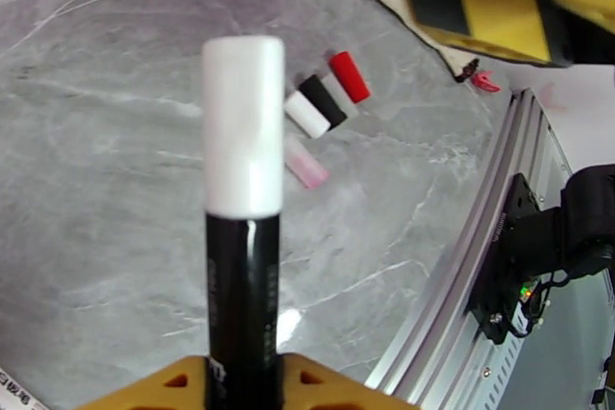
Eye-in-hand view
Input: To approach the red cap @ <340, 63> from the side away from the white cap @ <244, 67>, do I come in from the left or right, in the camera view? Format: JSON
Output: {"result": "right"}
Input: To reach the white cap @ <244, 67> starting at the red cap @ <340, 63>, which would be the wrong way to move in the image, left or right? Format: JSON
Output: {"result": "right"}
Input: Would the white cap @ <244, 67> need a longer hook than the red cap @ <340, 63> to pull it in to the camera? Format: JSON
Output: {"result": "no"}
